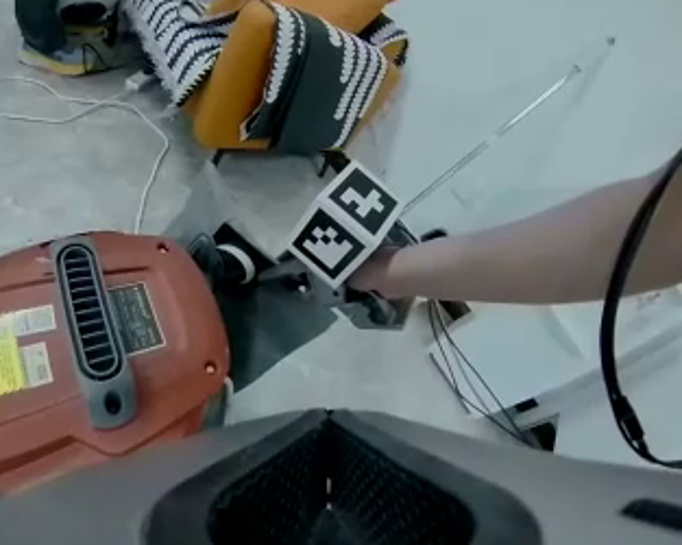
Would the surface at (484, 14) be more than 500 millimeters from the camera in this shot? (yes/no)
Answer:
Yes
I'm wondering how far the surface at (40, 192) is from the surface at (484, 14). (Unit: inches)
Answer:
57.4 inches
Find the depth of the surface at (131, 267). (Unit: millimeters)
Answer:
256 millimeters
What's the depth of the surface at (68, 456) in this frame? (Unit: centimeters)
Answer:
16.8 centimeters
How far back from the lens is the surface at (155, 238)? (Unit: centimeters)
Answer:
28.6 centimeters
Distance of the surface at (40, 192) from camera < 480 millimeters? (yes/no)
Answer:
No
